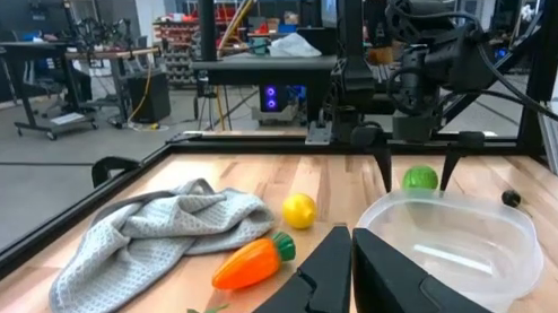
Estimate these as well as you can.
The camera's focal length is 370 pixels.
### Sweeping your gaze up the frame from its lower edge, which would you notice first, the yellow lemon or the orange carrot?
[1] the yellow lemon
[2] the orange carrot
2

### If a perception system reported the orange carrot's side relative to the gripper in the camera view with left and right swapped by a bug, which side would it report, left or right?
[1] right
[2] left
1

